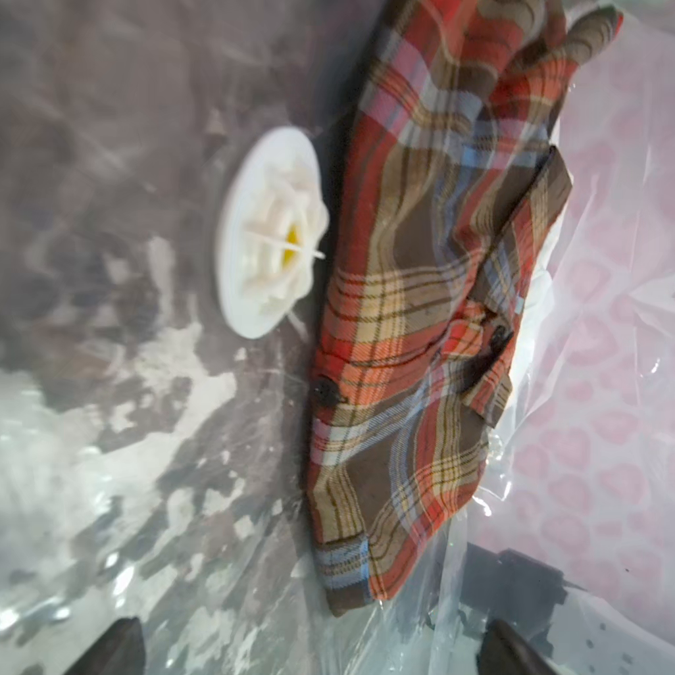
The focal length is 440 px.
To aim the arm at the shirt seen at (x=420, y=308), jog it 4.5 cm right and 3.3 cm up.
